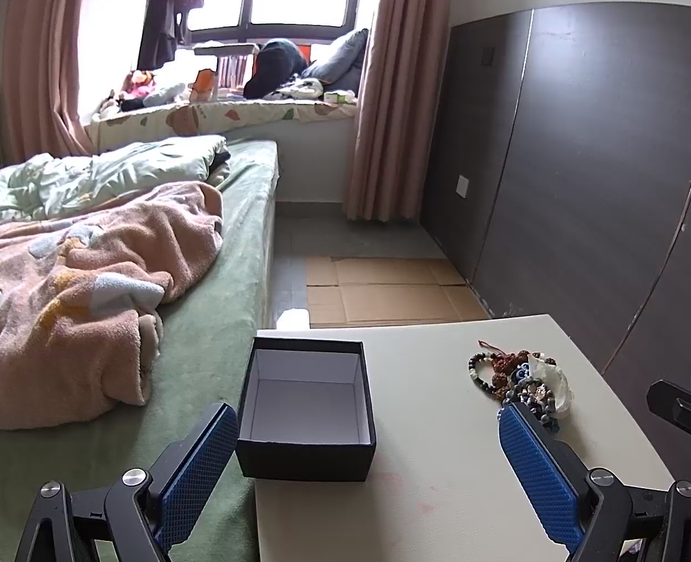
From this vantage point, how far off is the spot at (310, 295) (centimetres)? Roughly 122.9 cm.
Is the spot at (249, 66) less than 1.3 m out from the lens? No
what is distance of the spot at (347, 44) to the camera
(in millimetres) I'd say 1602 mm.
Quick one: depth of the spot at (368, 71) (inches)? Looks like 52.8 in.
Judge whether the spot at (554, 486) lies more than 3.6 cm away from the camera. Yes
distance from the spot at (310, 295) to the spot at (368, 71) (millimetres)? Approximately 1039 mm.
